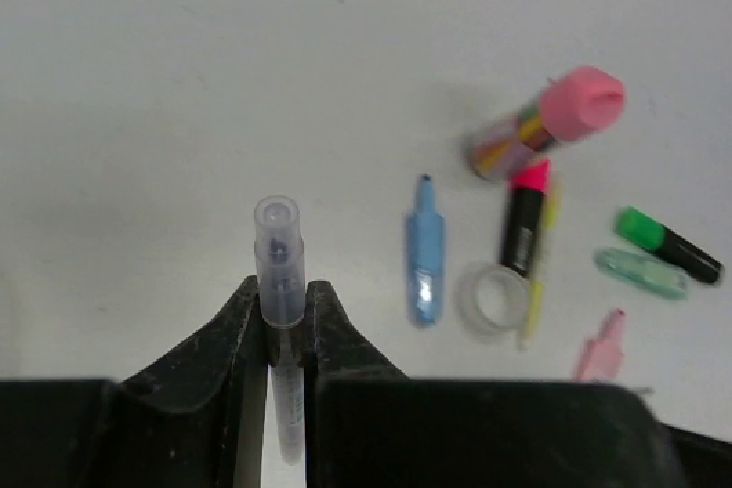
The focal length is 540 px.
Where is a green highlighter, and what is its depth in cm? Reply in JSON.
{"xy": [666, 246], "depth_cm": 46.0}
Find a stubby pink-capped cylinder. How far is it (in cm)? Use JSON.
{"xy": [551, 122], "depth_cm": 35.2}
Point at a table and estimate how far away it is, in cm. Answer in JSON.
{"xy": [129, 32], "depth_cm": 40.5}
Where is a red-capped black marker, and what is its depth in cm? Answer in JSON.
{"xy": [524, 216], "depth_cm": 43.4}
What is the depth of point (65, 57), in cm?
39.0
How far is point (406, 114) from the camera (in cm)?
44.6
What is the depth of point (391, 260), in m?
0.415
